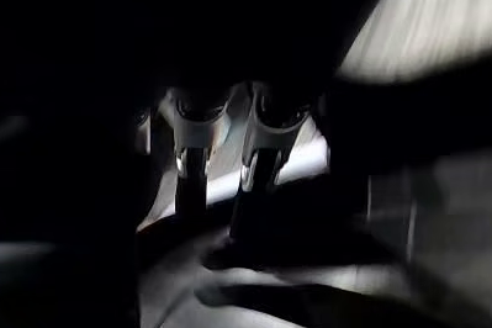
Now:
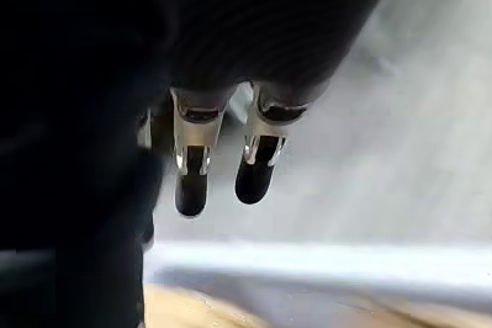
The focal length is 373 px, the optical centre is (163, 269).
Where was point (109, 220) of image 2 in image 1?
on the gripper
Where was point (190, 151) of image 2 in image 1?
on the gripper
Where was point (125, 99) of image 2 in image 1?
on the gripper
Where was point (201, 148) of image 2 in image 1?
on the gripper
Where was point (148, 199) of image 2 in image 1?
on the gripper
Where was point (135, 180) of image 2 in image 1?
on the gripper
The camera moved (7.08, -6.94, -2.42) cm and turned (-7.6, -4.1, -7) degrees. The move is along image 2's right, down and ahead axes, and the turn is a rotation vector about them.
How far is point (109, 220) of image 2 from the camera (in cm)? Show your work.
Same point in image 1: it moves with the camera, so can't triangulate
Estimated depth ≈ 7.4 cm
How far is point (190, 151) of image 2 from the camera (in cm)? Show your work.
Same point in image 1: it moves with the camera, so can't triangulate
Estimated depth ≈ 18.1 cm
